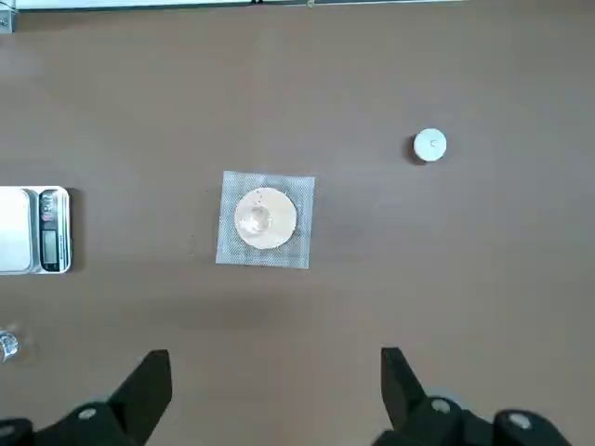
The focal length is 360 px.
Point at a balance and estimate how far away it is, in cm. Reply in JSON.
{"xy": [35, 246], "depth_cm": 59.3}
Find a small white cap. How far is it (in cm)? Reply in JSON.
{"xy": [430, 141], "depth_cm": 57.1}
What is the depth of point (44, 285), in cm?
62.6
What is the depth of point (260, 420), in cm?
62.0
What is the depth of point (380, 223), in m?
0.60
